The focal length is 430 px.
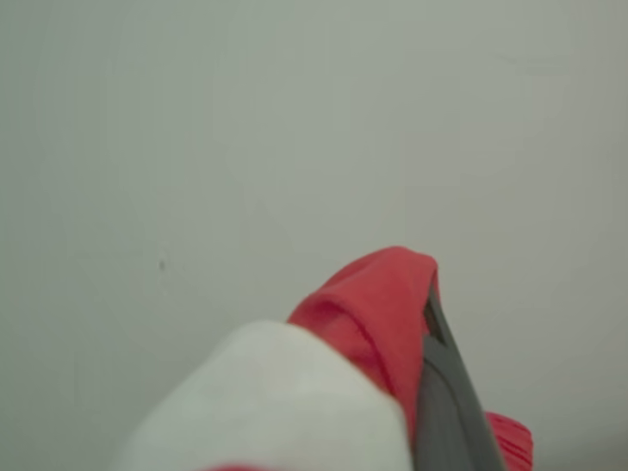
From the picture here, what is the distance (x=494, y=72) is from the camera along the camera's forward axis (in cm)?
44.9

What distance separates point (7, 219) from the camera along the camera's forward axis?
1.419 feet

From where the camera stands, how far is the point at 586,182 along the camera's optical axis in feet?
1.564

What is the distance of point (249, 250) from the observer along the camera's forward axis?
45.6 cm

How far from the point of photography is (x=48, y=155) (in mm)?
428

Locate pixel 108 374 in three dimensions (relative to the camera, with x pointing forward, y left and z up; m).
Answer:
(0.462, 0.203, -0.140)

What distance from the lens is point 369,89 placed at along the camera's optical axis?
442 millimetres

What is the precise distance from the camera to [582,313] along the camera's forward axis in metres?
0.505

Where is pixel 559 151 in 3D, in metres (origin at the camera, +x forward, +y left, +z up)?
(0.468, -0.297, 0.105)

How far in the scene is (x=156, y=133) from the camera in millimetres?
433

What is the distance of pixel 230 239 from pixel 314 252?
0.085 metres

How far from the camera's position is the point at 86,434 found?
468mm

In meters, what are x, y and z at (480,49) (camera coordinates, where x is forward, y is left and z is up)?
(0.444, -0.181, 0.208)

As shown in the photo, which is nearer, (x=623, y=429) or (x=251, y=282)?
(x=251, y=282)

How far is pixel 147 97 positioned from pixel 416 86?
0.858 ft

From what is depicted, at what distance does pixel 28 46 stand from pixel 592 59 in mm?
576

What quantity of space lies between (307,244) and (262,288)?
0.222 ft

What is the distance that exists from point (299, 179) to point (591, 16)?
0.396 metres

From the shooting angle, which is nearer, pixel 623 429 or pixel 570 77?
pixel 570 77

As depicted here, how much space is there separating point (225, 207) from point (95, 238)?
120 mm

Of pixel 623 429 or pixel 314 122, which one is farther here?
pixel 623 429
